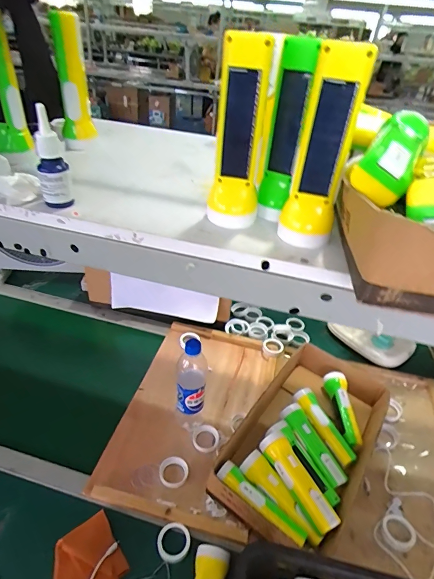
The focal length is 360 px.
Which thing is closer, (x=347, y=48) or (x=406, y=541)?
(x=347, y=48)

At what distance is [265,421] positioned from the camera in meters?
0.803

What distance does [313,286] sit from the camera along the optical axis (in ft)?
1.116

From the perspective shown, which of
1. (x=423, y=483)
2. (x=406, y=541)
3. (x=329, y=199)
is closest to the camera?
(x=329, y=199)

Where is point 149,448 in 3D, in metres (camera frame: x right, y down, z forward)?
(-0.136, 0.322, 0.736)

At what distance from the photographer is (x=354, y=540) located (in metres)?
0.633

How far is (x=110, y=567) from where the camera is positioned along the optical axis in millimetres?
565

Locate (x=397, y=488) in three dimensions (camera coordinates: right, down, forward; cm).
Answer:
(35.1, 38.8, 70.9)

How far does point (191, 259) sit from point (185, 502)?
50.8cm

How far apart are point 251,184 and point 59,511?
63.9cm

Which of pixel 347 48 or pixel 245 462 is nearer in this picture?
pixel 347 48

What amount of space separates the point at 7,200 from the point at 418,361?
1035 mm

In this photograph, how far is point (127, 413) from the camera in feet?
2.587

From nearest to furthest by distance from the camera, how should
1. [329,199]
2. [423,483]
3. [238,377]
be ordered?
[329,199] → [423,483] → [238,377]

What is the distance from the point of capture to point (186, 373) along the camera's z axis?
0.705 meters

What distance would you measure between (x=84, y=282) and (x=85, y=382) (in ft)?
1.012

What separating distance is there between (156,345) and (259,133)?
2.553 ft

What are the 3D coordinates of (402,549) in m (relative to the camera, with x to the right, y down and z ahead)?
(0.318, 0.446, 0.626)

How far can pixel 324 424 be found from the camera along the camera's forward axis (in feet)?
2.518

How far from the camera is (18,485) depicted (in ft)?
2.184

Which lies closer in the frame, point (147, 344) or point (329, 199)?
point (329, 199)

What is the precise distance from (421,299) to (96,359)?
3.058 ft

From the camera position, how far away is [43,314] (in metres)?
1.045
